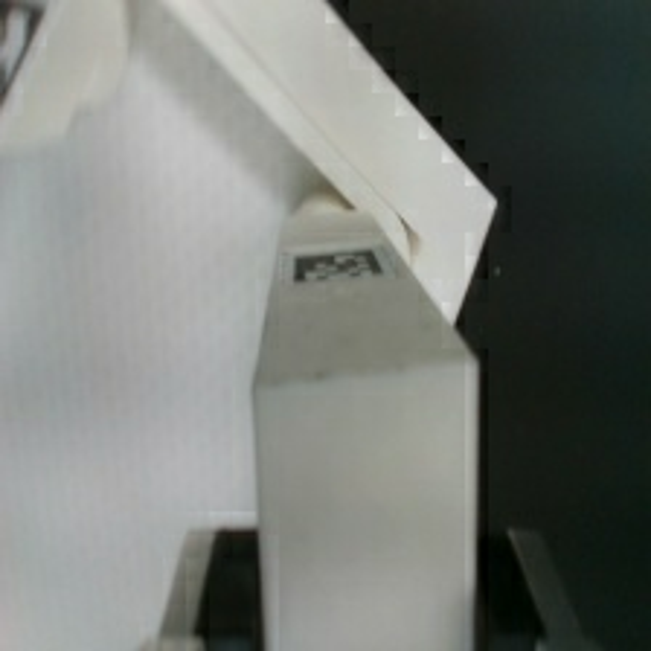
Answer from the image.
Q: What is the distance between the camera and point (411, 56)? (in millimetres)
A: 184 mm
Q: Would you say point (614, 542) or point (507, 196) is farther from the camera?
A: Point (614, 542)
Q: Let me know the depth of point (492, 178). (in millimetres)
A: 195 mm
